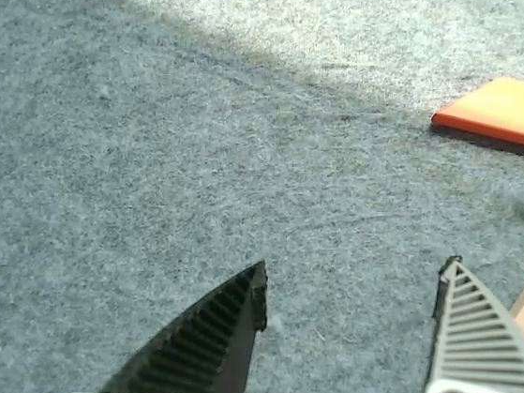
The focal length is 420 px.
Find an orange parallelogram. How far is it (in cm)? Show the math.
Pixel: (516, 109)
Opposite edges: (505, 142), (519, 80)
Apparent span = √((519 - 505)² + (142 - 80)²) = 64 px
Actual span ≈ 2.8 cm
Distance = focal length · actual span / apparent span = 420 · 2.8 / 64 = 18.4 cm
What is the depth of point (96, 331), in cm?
17.1
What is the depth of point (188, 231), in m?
0.18
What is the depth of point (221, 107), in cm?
19.3
